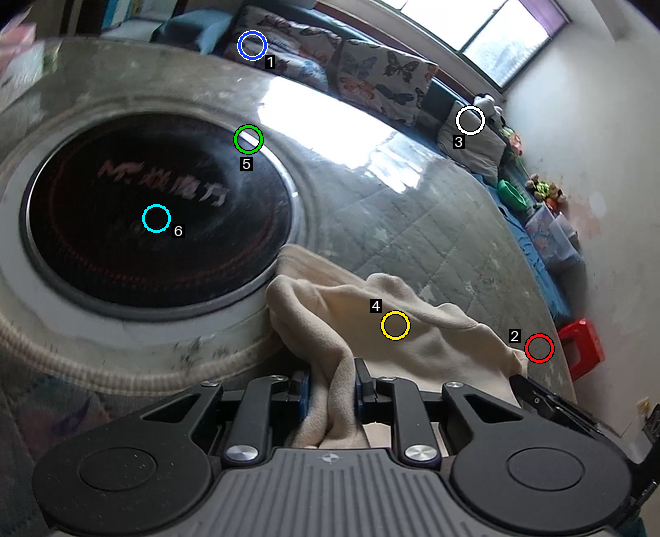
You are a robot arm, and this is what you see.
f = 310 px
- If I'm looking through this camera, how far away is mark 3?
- Close to 181.8 cm.
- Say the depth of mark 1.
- I'd estimate 115.0 cm.
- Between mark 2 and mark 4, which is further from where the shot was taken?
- That would be mark 2.
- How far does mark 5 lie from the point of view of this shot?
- Looks like 28.7 cm.
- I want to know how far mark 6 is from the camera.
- Somewhere near 18.8 cm.
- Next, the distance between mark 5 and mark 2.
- About 46.8 cm.
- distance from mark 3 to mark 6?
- Looks like 232.6 cm.
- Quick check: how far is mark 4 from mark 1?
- Estimated: 164.7 cm.
